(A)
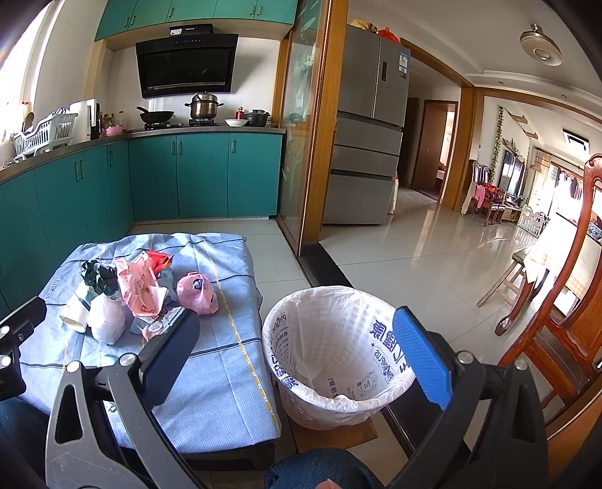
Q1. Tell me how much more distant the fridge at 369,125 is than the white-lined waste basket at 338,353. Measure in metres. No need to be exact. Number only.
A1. 1.1

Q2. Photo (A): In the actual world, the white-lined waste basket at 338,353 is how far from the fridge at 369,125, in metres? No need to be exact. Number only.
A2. 1.8

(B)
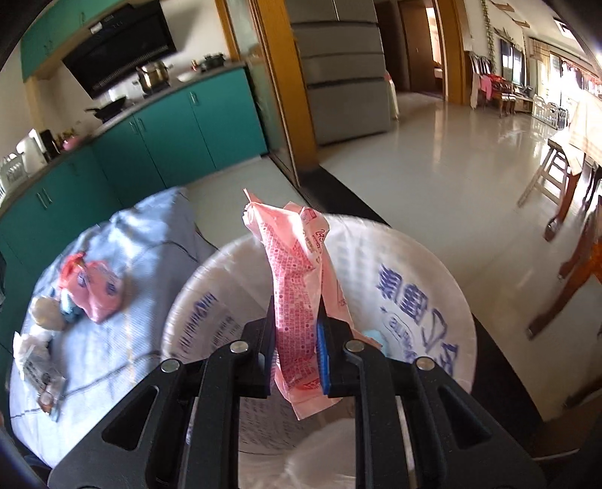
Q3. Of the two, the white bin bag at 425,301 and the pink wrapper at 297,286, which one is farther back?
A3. white bin bag

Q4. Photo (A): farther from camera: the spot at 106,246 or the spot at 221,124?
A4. spot at 221,124

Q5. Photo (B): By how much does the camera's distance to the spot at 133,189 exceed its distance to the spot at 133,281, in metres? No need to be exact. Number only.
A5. 1.2

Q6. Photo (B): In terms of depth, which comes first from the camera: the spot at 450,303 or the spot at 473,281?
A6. spot at 450,303

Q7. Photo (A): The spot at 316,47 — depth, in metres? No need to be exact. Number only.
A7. 1.0

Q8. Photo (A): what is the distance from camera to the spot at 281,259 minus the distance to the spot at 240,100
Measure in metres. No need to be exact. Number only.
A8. -0.4

